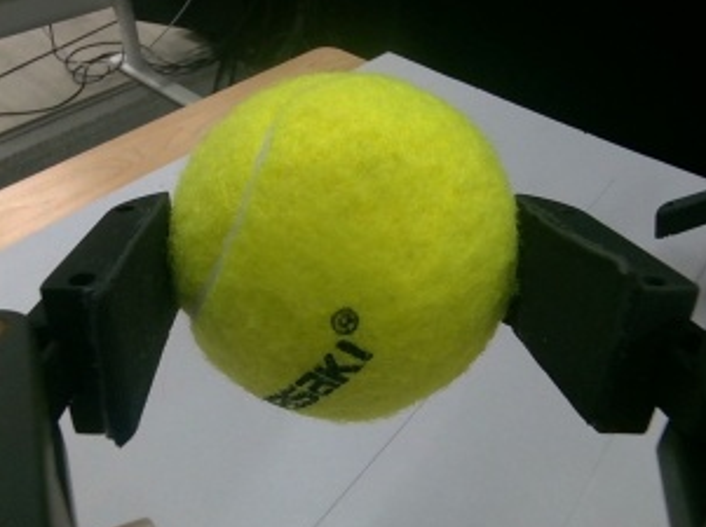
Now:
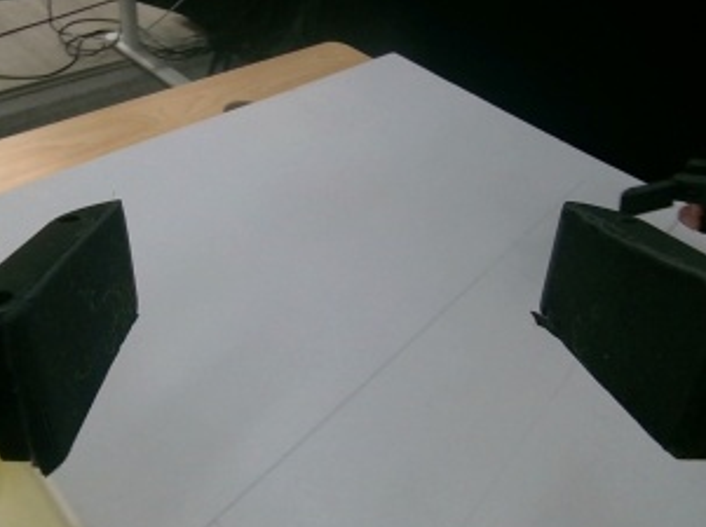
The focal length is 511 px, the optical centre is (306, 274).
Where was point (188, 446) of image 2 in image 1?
out of view
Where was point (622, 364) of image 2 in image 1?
on the gripper
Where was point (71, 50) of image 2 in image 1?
[78, 78]
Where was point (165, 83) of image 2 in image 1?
[175, 101]
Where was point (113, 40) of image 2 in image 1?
[118, 63]
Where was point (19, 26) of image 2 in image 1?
[27, 60]
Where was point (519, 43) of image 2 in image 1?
[534, 17]
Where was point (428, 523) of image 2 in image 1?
out of view
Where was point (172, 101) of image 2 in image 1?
[150, 139]
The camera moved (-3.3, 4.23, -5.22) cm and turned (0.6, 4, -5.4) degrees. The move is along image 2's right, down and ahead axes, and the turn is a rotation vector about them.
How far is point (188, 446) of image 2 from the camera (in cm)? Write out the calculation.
Match in image 1: out of view, so can't triangulate
Estimated depth ≈ 27.6 cm
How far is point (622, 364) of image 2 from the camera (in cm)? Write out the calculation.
Match in image 1: it moves with the camera, so can't triangulate
Estimated depth ≈ 8.1 cm
